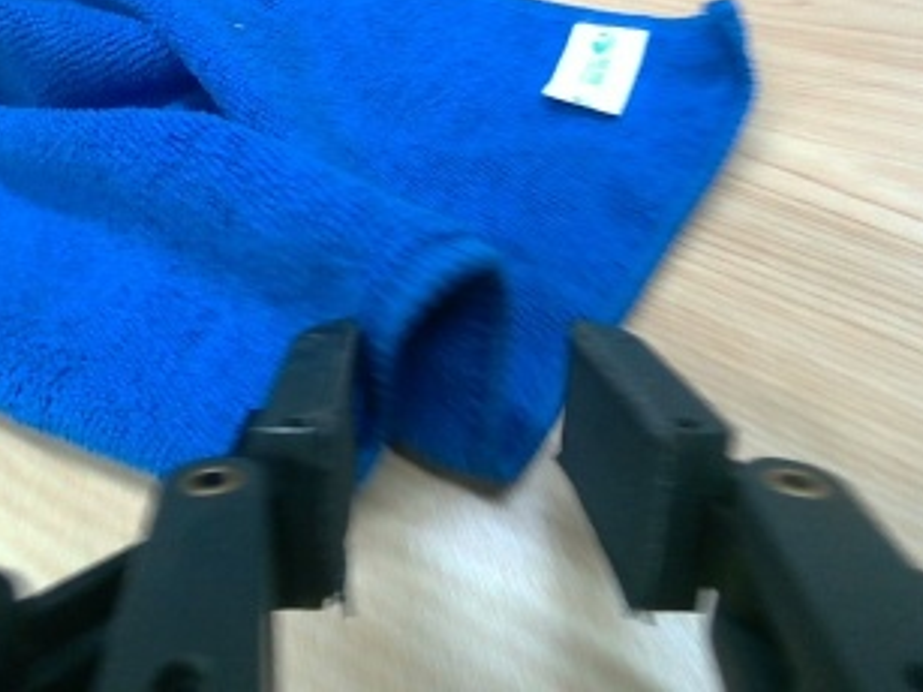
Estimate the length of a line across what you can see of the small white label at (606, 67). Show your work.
Real size: about 2.1 cm
Edge pixels: (562, 54), (637, 76)
Apparent size = sqrt((637 - 562)^2 + (76 - 54)^2) = 78 px
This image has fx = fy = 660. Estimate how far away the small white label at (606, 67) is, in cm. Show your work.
Distance = focal length * real size / apparent size = 660 * 2.1 / 78 = 17.8 cm
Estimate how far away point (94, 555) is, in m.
0.131
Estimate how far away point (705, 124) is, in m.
0.161
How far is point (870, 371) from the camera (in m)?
0.128
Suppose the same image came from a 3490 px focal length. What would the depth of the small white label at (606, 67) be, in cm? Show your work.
Distance = focal length * real size / apparent size = 3490 * 2.1 / 78 = 94.0 cm
